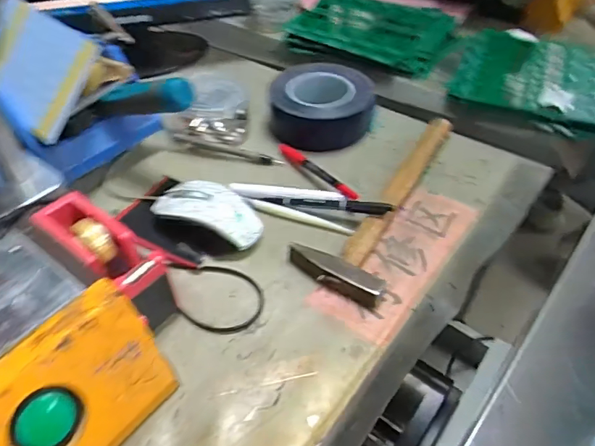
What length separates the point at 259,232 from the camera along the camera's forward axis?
467mm

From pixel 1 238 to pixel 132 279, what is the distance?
116mm

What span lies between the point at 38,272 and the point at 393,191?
14.18 inches

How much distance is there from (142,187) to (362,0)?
561mm

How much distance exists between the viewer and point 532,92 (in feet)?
2.18

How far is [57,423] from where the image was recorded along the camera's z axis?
30.2 centimetres

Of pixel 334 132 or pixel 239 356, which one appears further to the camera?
pixel 334 132

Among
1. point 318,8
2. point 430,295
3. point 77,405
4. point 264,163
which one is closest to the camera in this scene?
point 77,405

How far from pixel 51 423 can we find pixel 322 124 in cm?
42.8

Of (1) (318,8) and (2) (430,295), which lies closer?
(2) (430,295)

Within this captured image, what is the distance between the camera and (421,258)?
475 millimetres

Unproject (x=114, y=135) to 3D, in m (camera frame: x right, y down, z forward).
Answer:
(-0.210, -0.100, 0.530)

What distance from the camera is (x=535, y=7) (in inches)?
39.12

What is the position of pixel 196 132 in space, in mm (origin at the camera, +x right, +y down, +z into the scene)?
(-128, -115, 591)

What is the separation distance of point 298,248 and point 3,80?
35.5 centimetres

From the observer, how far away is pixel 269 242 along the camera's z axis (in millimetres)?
475

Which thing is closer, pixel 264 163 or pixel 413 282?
pixel 413 282

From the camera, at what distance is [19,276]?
338 mm

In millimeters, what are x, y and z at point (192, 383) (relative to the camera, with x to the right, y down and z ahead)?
(-84, 128, 372)

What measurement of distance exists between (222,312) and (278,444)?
12.4cm

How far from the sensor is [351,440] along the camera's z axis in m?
0.37

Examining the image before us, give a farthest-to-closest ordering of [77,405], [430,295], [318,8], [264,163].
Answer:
[318,8] > [264,163] > [430,295] > [77,405]

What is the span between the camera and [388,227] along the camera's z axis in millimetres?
506
